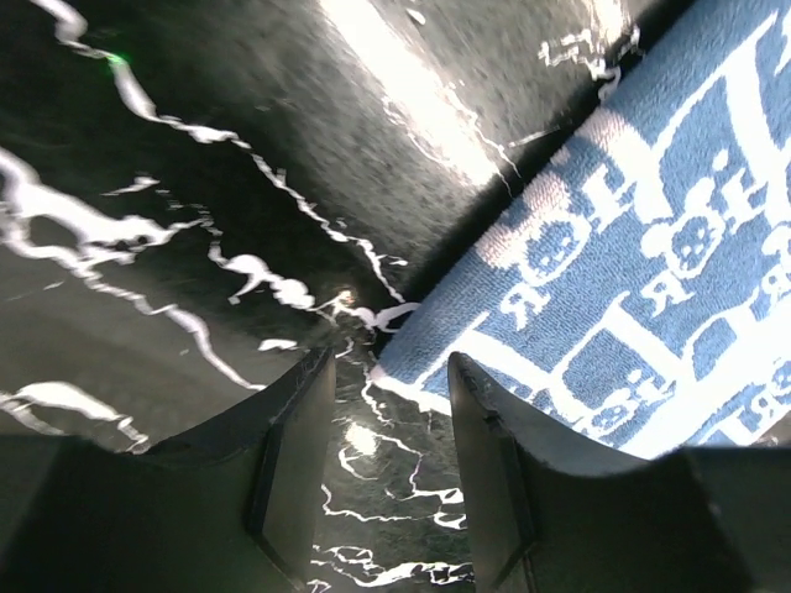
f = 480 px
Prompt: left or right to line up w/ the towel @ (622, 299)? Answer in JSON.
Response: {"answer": "right"}

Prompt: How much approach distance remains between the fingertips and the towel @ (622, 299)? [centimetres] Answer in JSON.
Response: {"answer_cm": 3.5}

